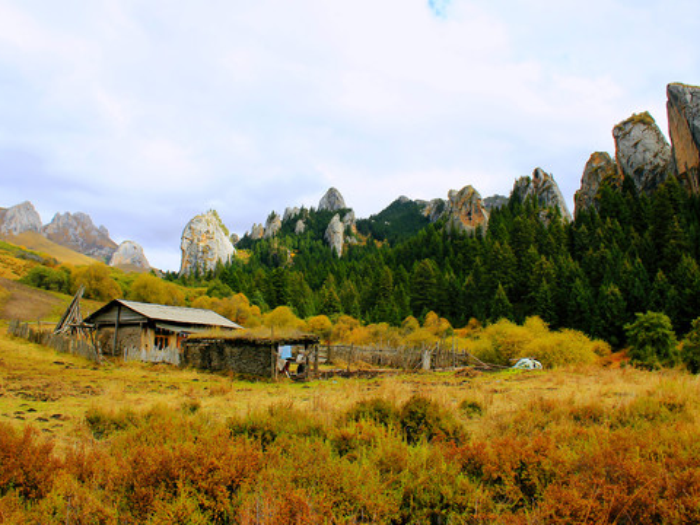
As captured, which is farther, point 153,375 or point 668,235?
point 668,235

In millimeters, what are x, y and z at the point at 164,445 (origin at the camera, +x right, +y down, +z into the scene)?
(-2808, 2759, 6416)

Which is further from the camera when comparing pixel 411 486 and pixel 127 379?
pixel 127 379

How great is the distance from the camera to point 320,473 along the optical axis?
576cm

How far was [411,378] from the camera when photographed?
22789mm

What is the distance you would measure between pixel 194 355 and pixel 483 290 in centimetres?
5487

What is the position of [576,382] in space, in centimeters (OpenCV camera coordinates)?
(900, 481, 1775)

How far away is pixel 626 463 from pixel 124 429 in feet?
29.8

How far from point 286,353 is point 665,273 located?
5416 centimetres

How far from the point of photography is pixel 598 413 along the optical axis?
33.6 feet

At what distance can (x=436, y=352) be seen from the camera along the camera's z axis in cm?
3241

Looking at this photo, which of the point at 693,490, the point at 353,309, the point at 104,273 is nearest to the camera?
the point at 693,490

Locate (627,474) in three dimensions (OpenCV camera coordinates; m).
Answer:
(3.57, 2.74, 5.77)

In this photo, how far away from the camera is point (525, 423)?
9411mm

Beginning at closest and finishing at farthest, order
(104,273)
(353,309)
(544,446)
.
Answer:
(544,446), (104,273), (353,309)

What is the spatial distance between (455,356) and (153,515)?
3047 cm

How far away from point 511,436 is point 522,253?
75766mm

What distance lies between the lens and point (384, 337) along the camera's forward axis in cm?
5461

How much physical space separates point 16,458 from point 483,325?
64.5m

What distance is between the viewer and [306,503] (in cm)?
471

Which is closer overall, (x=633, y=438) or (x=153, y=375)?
(x=633, y=438)

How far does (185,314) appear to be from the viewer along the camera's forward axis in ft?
110

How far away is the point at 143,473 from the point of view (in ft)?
18.1
